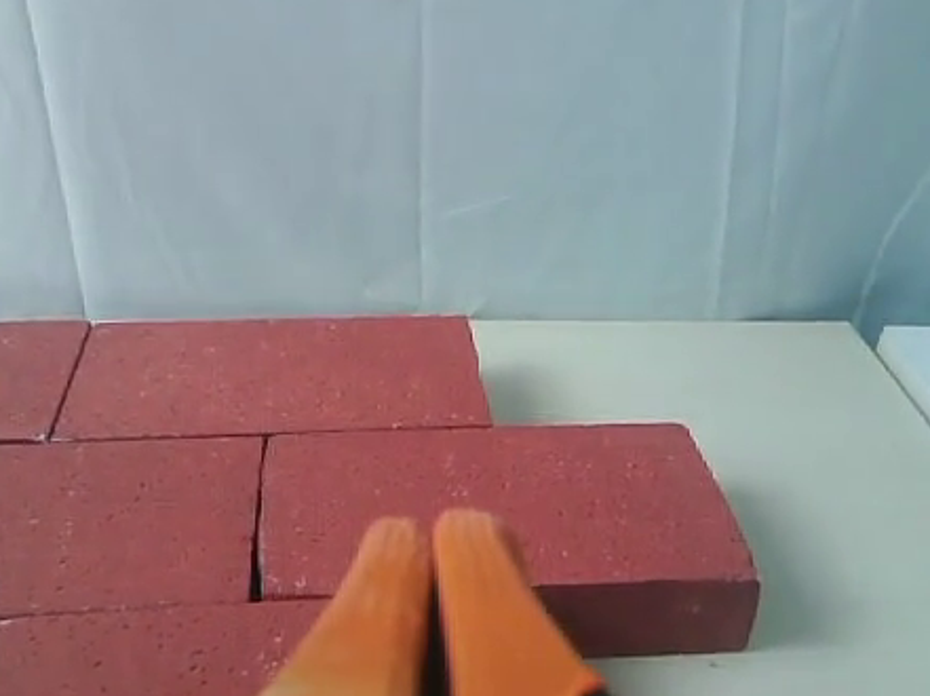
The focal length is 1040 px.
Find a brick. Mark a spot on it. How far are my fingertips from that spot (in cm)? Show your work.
Where the fingertips would meet: at (437, 594), depth ≈ 12.0 cm
Brick: at (152, 380), depth ≈ 59.5 cm
Ahead = object depth − fingertip depth = 59.5 − 12.0 = 47.5 cm
Right of the fingertips ≈ -16.5 cm
Down from the fingertips ≈ 0.4 cm
Distance = √(ahead² + right² + down²) = √(47.5² + (-16.5)² + 0.4²) = 50.3 cm
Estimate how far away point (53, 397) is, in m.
0.577
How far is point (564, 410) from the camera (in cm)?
67.0
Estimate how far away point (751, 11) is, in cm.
66.2
